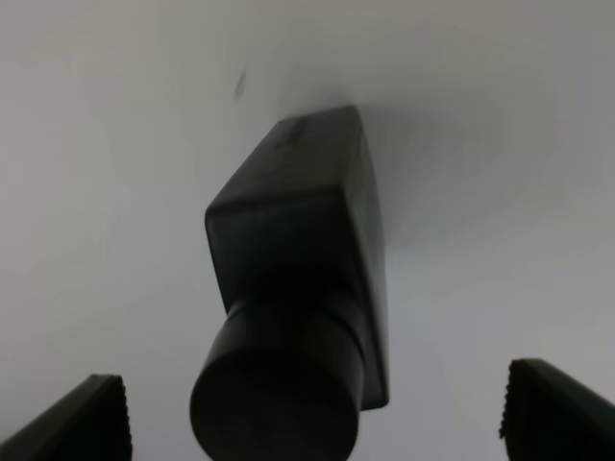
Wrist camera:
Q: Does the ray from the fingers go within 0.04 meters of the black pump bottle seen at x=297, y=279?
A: Yes.
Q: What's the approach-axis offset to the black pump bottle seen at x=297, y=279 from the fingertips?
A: About 11 millimeters.
